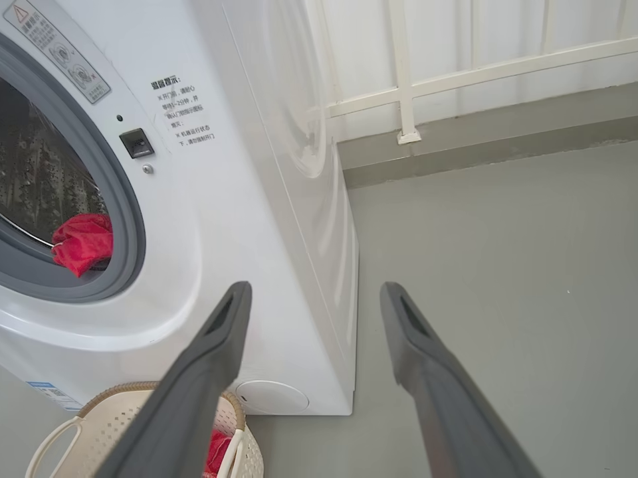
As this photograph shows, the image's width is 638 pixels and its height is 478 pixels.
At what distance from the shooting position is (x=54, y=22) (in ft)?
0.73

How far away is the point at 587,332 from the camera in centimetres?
51.4

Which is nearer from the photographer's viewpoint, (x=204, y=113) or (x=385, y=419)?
(x=204, y=113)

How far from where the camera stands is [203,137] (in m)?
0.24

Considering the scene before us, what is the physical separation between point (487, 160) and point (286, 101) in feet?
2.85

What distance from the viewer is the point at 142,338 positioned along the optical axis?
16.68 inches

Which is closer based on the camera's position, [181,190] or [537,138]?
[181,190]

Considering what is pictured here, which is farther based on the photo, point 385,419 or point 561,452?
point 385,419

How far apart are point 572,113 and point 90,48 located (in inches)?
48.49

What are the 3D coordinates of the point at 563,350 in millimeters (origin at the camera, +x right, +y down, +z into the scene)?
(377, 171, 499)

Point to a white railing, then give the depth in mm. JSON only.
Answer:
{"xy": [478, 74], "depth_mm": 1066}

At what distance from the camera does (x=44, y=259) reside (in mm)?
455

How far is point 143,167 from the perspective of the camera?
0.929 ft

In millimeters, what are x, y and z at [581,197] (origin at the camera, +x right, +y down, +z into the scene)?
(615, -97, 790)

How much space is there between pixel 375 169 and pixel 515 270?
56.3 cm

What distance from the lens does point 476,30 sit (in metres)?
1.02

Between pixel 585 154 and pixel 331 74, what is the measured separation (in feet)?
2.54

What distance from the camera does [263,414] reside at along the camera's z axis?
1.663 ft
